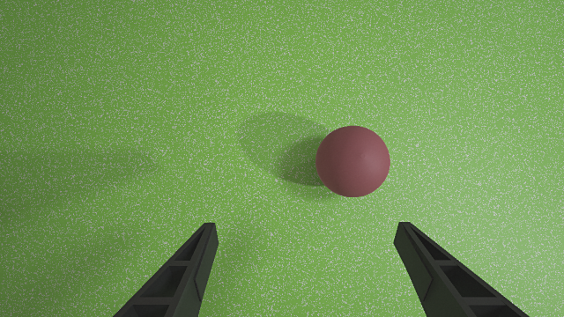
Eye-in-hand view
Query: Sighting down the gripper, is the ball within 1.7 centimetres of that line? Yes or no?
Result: no
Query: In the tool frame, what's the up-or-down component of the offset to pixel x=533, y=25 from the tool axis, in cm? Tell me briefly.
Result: About 8.8 centimetres up.
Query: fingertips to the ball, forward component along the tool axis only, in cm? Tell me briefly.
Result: Close to 6.0 centimetres.
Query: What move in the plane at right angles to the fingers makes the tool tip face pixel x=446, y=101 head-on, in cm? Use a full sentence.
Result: The move is 14.2 centimetres to the right and 2.4 centimetres up.
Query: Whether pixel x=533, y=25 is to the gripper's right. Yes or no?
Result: yes
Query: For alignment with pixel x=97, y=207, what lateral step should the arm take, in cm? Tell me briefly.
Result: From here, 17.5 centimetres to the left.
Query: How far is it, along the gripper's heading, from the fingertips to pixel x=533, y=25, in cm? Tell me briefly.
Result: Approximately 19.4 centimetres.
